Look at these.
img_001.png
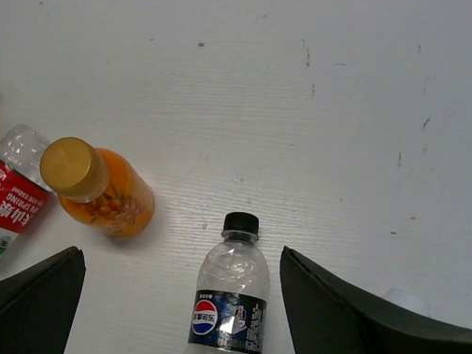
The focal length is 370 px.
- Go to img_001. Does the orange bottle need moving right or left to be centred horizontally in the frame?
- right
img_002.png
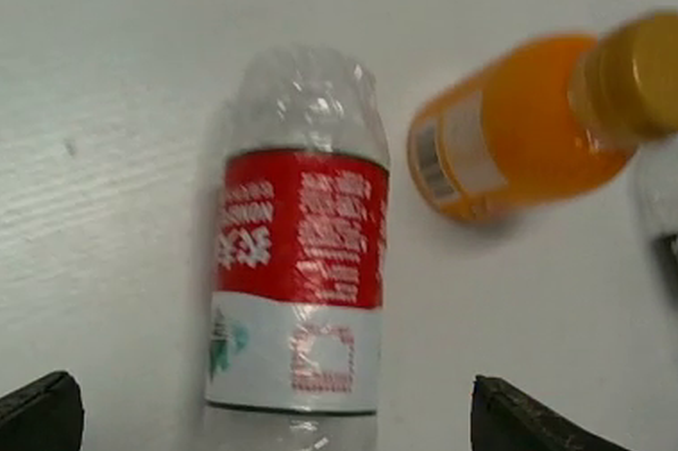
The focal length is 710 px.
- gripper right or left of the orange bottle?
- left
